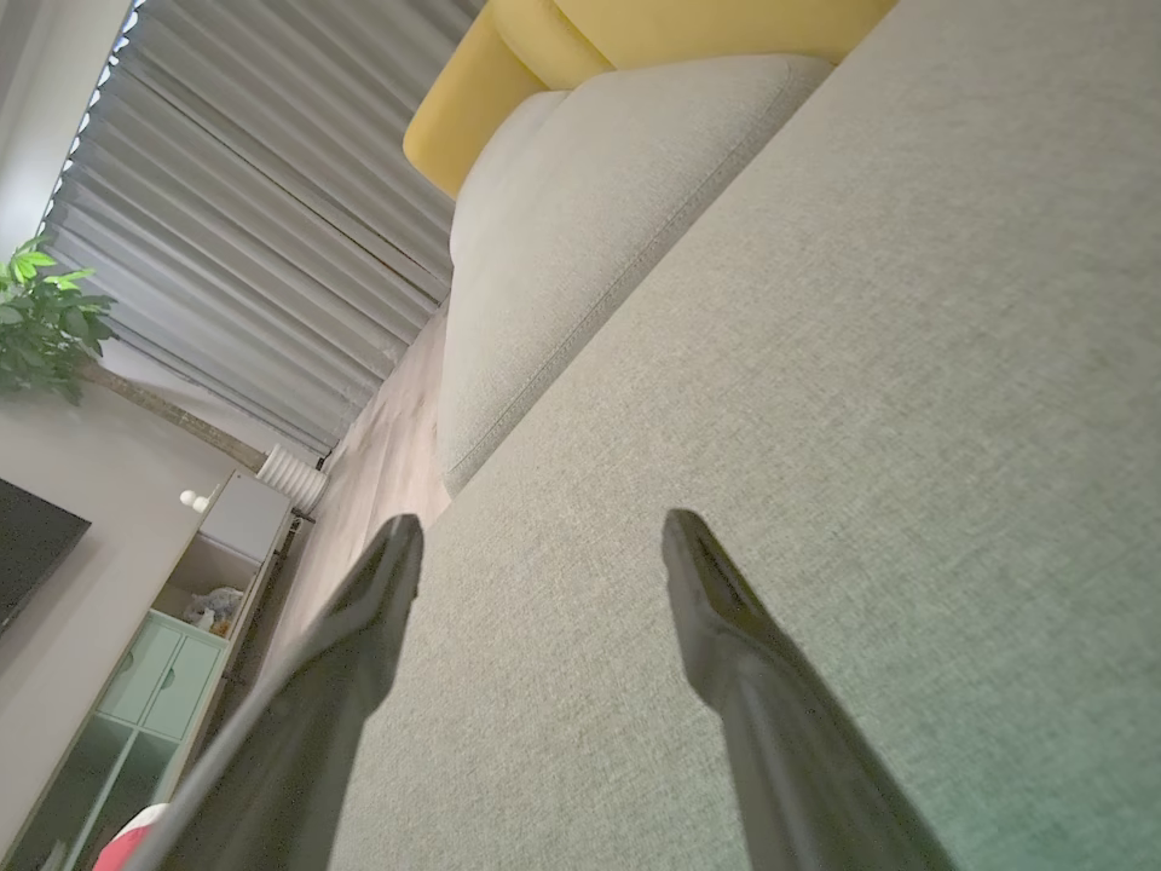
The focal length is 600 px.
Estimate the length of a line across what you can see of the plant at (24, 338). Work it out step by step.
Physical size ≈ 70.4 cm
Opposite edges: (22, 245), (26, 392)
Size in pixels = √((26 - 22)² + (392 - 245)²) = 147 px
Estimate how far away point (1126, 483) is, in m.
0.12
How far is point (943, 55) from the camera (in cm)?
24.9
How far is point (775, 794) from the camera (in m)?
0.06
